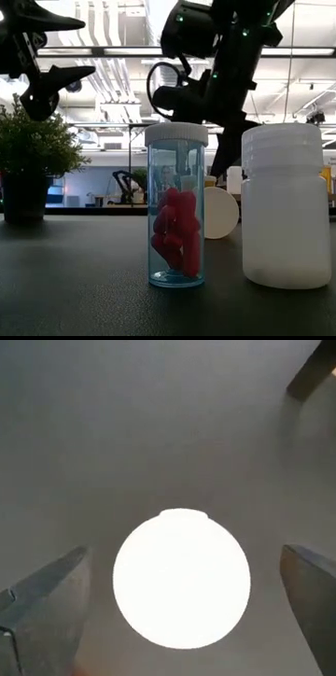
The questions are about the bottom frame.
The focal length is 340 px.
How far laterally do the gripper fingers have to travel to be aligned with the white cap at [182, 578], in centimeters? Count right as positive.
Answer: -0.5
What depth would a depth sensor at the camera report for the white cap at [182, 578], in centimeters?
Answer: 10.9
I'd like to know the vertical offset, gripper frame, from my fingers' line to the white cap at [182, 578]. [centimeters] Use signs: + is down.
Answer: +0.4
